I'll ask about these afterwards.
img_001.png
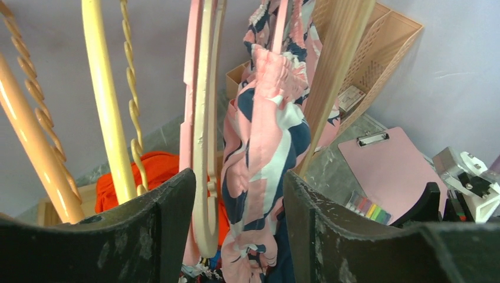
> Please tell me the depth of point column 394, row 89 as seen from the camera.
About 0.707 m
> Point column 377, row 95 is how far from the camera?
About 0.760 m
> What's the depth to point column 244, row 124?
About 0.198 m
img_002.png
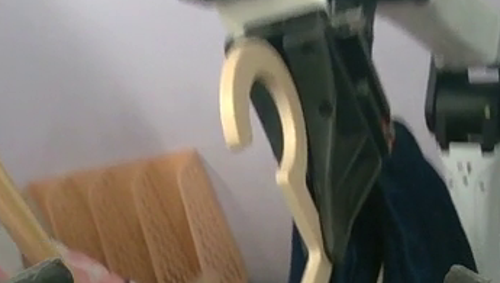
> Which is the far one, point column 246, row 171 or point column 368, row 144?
Point column 246, row 171
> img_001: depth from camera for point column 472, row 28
About 0.507 m
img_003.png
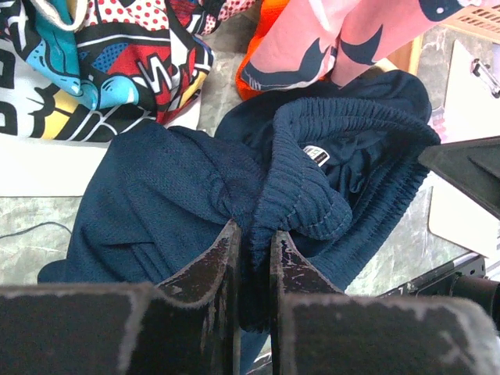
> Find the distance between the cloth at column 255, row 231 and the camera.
About 0.125 m
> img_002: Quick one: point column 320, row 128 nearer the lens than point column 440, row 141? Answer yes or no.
Yes
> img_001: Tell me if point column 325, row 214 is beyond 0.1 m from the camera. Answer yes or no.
No
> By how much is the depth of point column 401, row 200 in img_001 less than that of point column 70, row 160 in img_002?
0.459 m
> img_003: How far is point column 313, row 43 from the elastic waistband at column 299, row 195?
About 0.095 m
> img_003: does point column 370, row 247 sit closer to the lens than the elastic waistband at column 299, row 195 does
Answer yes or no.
No
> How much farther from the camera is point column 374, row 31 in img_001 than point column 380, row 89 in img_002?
0.246 m
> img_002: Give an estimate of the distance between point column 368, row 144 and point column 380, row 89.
About 0.032 m
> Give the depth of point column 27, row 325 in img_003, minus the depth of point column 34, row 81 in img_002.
-0.986 m
